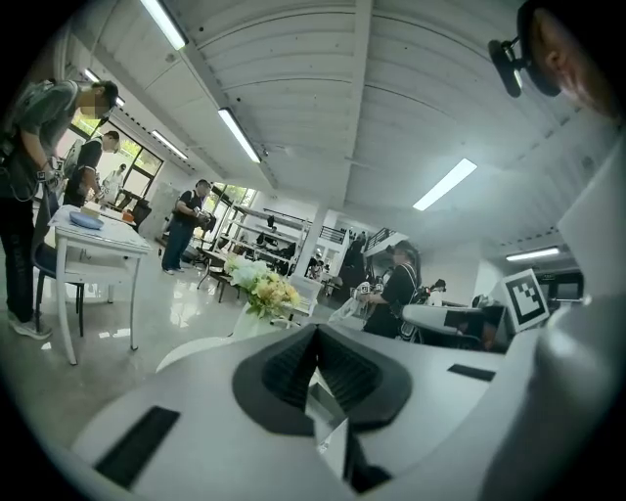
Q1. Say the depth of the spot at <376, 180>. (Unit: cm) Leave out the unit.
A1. 241.8

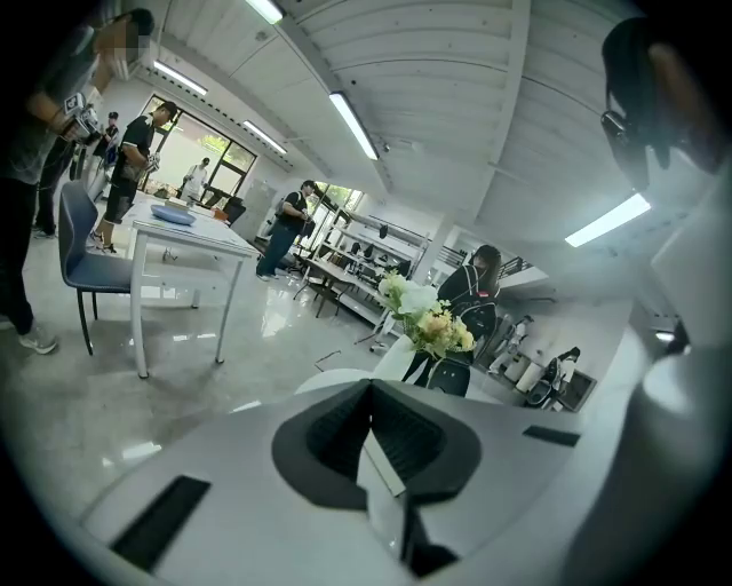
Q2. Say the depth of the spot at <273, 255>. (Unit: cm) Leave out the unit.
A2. 261.5

